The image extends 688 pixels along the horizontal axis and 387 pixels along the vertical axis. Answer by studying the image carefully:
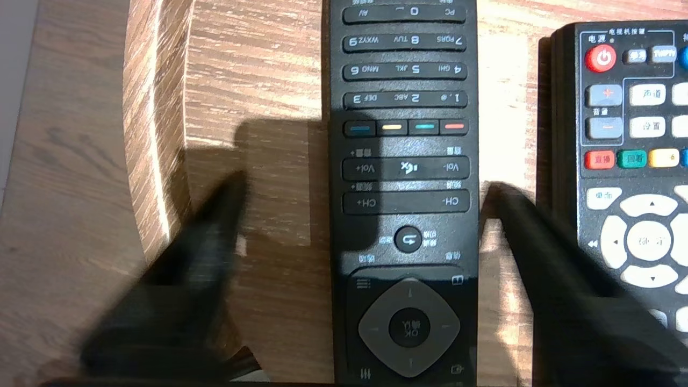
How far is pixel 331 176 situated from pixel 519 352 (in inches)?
3.99

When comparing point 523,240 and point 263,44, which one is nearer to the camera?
point 523,240

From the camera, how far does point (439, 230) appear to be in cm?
11.2

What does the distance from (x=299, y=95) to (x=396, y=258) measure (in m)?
0.068

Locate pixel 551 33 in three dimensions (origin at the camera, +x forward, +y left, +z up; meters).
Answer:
(0.128, -0.076, 0.060)

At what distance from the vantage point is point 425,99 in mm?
112

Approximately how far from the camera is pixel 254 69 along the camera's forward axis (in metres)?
0.127

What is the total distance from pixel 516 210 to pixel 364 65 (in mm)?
66

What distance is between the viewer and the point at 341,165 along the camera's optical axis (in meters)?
0.113

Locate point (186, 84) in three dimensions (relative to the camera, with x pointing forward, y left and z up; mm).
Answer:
(127, 57, 41)

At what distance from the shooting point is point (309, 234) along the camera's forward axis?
13.2cm

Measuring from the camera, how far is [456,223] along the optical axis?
112 mm

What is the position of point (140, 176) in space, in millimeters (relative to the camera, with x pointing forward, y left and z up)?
(123, 72, 7)

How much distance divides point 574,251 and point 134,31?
14.3 cm

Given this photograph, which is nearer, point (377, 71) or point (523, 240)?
point (523, 240)

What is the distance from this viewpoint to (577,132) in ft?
0.364

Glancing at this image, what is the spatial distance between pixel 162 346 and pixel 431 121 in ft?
0.311

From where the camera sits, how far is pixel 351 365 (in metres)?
0.113

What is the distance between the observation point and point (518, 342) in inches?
5.32

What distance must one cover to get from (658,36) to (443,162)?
78mm

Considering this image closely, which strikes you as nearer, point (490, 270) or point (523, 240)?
point (523, 240)
